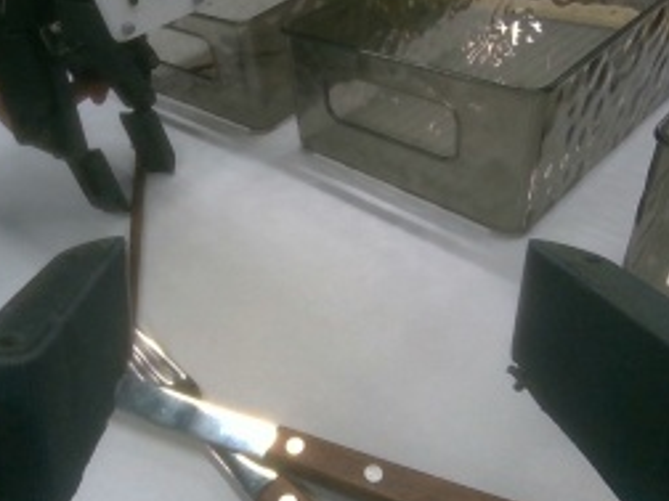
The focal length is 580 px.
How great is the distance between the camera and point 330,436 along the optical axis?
213 mm

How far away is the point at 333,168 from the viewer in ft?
1.120

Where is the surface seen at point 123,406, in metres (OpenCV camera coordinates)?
(-0.084, 0.063, 0.224)

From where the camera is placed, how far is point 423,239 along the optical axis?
0.288 meters

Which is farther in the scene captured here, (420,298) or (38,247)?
(38,247)

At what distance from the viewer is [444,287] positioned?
26.3 centimetres

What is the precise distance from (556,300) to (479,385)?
0.451 feet

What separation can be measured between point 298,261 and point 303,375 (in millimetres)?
68

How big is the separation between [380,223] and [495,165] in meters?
0.065

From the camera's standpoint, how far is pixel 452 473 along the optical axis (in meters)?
0.200

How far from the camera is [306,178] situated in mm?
335

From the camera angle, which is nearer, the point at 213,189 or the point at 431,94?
the point at 431,94

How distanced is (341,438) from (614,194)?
18.9 centimetres

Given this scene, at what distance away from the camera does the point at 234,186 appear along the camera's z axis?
33.5 centimetres

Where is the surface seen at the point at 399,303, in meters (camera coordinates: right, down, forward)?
(0.028, 0.023, 0.258)

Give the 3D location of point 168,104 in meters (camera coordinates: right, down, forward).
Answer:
(-0.126, -0.111, 0.423)

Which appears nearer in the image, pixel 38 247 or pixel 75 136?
pixel 75 136

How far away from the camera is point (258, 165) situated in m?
0.351

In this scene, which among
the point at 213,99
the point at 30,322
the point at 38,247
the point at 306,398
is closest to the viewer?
the point at 30,322

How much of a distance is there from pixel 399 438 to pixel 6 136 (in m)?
0.372

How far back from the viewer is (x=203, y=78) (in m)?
0.383

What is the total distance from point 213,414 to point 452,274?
0.402 ft

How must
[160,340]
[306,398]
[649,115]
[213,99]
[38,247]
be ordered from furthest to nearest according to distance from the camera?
[213,99]
[649,115]
[38,247]
[160,340]
[306,398]
